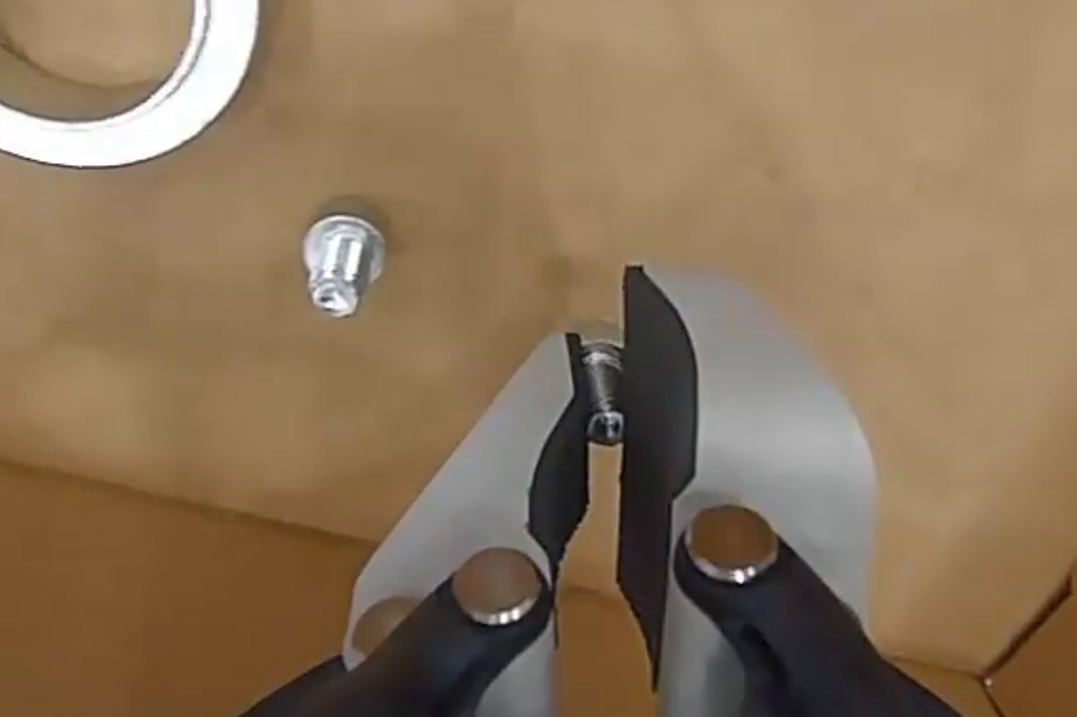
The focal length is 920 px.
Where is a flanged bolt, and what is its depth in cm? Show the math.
Position in the image: (335, 259)
Edges: (344, 212), (344, 316)
Span in pixels = 316 - 212 = 104 px
Physical span ~ 1.6 cm
Distance = focal length * physical span / span in pixels = 920 * 1.6 / 104 = 14.2 cm
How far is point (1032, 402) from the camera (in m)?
0.179
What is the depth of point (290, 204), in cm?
14.3
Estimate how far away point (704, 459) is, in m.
0.095
